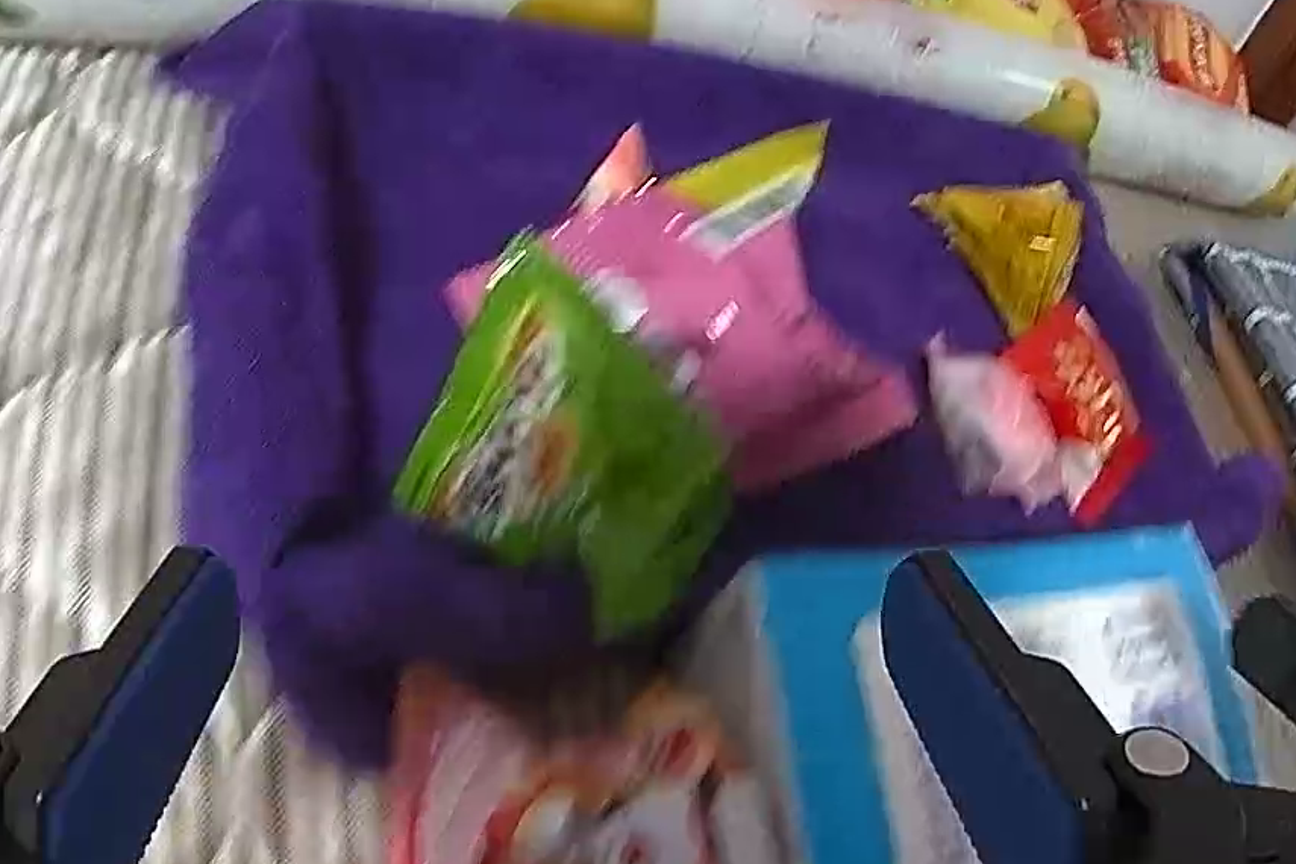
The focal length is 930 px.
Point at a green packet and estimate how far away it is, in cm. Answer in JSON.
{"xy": [555, 446], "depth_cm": 19.6}
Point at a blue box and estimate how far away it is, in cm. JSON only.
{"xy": [790, 664], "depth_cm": 17.2}
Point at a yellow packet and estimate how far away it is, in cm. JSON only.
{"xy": [1017, 240], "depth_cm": 31.9}
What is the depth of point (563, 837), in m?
0.14
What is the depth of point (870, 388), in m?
0.26
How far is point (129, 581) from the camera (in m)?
0.20
